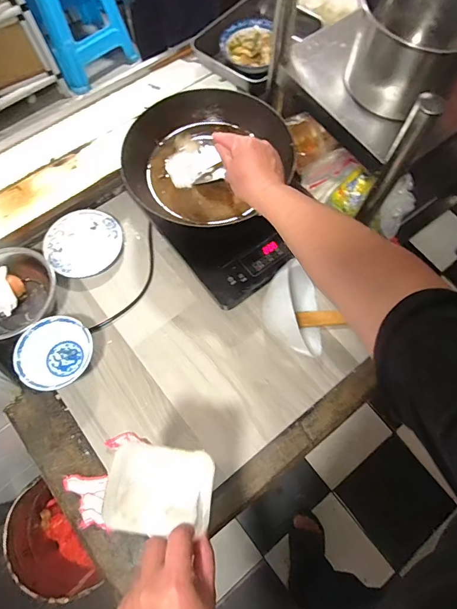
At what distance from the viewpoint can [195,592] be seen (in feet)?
1.043

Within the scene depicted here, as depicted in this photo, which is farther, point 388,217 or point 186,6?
point 186,6

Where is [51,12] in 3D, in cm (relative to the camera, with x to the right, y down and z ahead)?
(-68.8, -113.9, 152.9)

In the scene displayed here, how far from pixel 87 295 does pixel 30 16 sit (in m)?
1.360

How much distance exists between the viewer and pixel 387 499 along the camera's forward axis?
3.881ft

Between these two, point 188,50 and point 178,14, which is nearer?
point 188,50

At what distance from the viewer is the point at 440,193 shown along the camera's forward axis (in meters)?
1.461

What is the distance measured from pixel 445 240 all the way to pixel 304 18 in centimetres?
105.9

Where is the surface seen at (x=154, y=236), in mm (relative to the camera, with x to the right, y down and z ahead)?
(-153, -140, 786)

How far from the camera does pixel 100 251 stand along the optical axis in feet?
2.531

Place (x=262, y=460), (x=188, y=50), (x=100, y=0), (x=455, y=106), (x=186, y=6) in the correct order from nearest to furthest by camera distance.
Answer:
(x=262, y=460), (x=455, y=106), (x=188, y=50), (x=186, y=6), (x=100, y=0)

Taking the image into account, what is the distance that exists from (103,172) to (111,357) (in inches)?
14.22

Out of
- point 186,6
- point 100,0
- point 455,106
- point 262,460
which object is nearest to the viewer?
point 262,460

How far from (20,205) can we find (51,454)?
18.29 inches

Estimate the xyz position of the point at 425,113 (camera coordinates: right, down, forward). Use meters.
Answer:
(0.277, -0.268, 0.519)

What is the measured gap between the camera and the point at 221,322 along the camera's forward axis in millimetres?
719

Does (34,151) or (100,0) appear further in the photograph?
(100,0)

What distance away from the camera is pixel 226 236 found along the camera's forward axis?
716 millimetres

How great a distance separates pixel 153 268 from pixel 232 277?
0.573ft

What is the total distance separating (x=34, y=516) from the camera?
1035 millimetres

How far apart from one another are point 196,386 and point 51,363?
10.14 inches

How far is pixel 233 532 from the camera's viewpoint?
117.8 cm

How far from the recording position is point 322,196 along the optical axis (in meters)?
0.885
